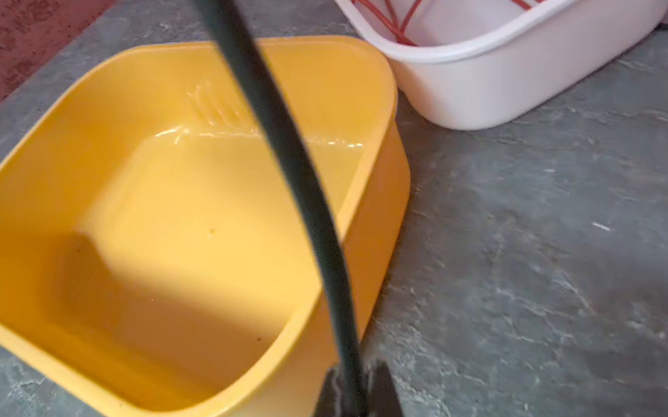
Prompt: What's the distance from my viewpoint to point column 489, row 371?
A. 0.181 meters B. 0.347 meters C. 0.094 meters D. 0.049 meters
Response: A

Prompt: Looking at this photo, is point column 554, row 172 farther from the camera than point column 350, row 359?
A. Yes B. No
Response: A

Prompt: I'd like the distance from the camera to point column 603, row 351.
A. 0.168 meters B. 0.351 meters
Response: A

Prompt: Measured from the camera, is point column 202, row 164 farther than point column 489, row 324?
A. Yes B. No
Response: A

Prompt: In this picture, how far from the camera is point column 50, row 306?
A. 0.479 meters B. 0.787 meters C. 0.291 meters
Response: C

